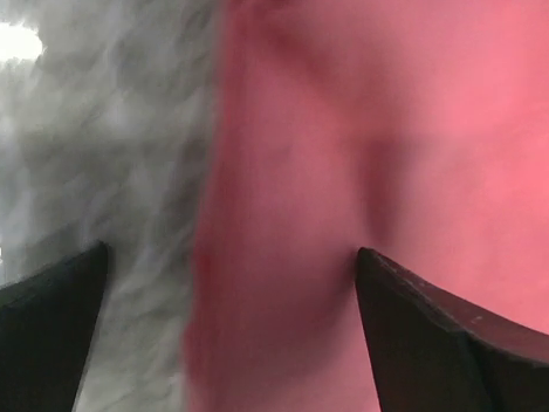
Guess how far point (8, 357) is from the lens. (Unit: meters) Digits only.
0.087
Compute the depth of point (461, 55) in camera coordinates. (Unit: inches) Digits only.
6.0
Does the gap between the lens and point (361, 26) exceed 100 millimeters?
Yes.
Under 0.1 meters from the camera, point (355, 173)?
No.
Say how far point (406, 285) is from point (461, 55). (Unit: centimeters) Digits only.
8.6
